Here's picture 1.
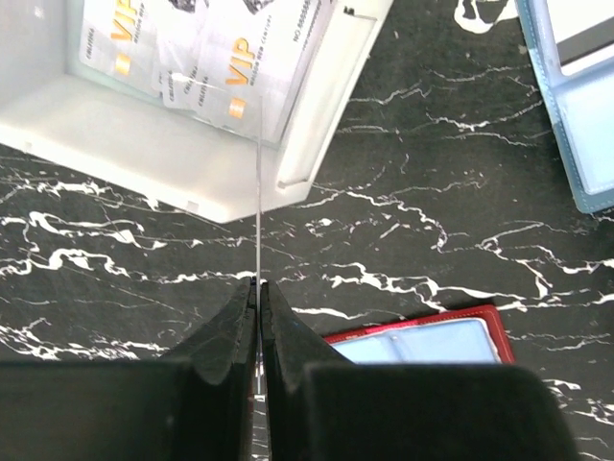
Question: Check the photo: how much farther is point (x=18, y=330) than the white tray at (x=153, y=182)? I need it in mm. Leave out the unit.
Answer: 231

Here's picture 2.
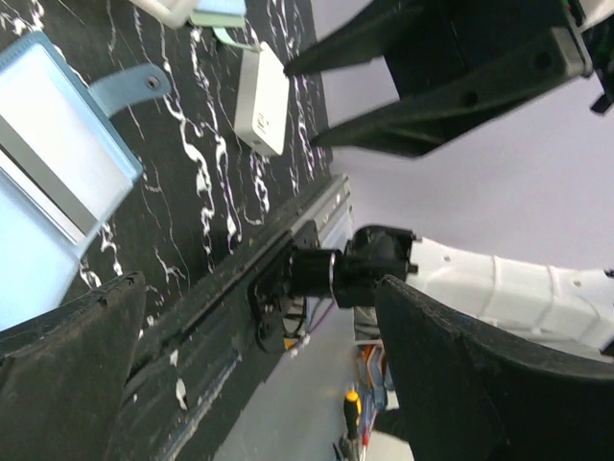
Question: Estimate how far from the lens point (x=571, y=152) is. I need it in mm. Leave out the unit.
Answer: 630

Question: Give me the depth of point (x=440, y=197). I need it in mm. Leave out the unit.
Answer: 718

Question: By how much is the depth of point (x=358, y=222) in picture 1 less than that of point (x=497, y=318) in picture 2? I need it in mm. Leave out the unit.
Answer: 143

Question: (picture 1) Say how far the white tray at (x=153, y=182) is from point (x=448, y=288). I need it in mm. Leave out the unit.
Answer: 230

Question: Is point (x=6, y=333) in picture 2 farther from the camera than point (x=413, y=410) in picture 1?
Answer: yes

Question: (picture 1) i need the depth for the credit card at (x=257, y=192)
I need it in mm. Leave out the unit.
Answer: 222

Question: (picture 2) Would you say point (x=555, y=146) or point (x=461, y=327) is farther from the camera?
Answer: point (x=555, y=146)

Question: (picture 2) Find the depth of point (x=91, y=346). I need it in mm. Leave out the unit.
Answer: 99

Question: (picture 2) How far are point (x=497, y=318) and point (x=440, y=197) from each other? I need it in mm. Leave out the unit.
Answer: 316

